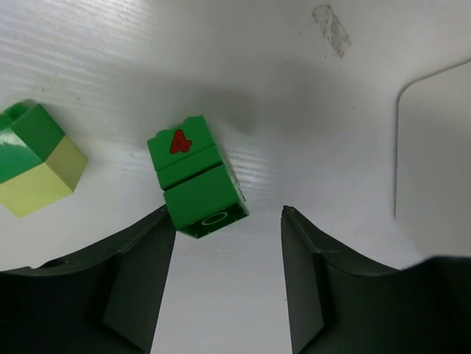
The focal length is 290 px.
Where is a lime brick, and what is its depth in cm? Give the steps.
Pixel: (48, 182)
Edge pixels: (33, 167), (57, 199)
Span in the image = √((57 − 33)² + (199 − 167)²) = 40 px
Real span ≈ 1.8 cm
Distance from the camera = focal length × real span / span in the image = 290 × 1.8 / 40 = 13.1 cm
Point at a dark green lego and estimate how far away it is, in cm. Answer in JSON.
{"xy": [30, 134], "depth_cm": 12.7}
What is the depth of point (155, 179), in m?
0.18
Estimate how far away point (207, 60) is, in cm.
14.7
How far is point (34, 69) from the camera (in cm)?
13.5
